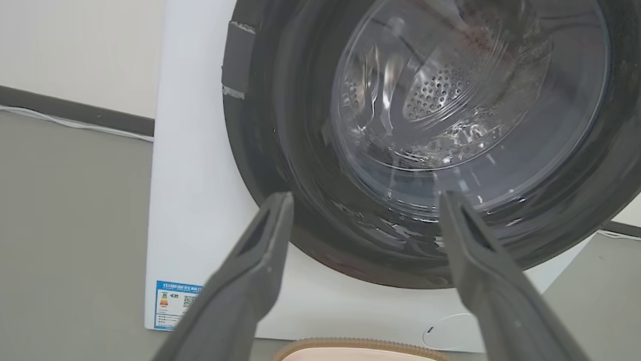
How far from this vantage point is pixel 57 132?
0.893 m

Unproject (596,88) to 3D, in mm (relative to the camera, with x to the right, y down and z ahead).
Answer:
(302, -100, 364)

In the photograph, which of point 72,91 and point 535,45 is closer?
point 535,45

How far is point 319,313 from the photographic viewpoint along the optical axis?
571 millimetres

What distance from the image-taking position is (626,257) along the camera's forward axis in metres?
1.038

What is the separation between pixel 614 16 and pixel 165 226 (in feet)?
1.754

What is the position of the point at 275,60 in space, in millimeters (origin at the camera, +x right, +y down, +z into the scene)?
(-39, -104, 319)

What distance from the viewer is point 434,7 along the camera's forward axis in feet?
1.098

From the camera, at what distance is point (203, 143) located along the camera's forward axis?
399 mm

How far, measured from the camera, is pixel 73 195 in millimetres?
771

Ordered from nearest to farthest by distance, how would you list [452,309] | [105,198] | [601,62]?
[601,62] → [452,309] → [105,198]

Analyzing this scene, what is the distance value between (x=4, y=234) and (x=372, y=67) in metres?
0.681

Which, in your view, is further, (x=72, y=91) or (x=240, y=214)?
(x=72, y=91)

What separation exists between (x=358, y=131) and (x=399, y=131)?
5.2 centimetres

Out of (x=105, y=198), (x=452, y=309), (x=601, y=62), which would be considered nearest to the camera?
(x=601, y=62)

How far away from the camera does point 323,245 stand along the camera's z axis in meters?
0.436

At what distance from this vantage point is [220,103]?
37.2 cm

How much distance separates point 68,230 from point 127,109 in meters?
0.336

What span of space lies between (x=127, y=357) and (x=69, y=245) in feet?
0.780

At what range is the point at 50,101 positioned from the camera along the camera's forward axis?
3.002ft

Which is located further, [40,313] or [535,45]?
[40,313]

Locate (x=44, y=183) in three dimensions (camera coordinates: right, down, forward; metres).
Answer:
(-0.531, 0.004, 0.776)

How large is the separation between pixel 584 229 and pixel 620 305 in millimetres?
676
